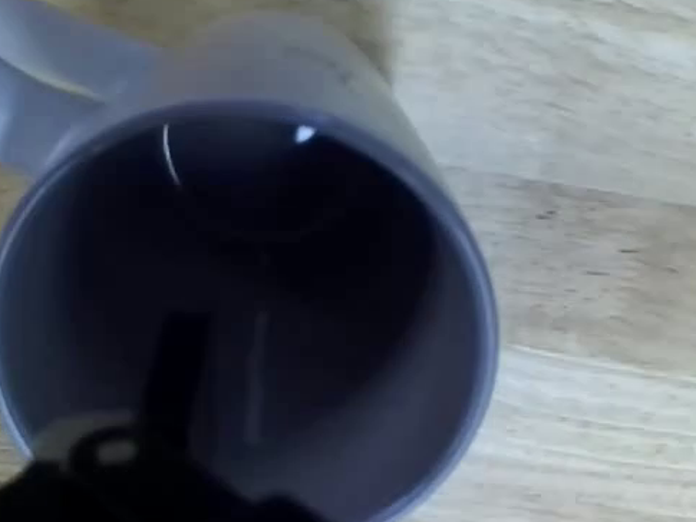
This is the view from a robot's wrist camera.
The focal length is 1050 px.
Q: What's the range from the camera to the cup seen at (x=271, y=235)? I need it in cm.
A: 28.8 centimeters
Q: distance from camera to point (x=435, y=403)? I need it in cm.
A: 18.8 centimeters
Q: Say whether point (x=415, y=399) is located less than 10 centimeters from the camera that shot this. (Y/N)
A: N
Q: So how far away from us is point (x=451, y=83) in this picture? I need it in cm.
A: 28.3 centimeters
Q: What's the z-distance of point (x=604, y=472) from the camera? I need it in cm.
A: 33.4 centimeters
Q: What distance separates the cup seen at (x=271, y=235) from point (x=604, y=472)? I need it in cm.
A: 13.3 centimeters
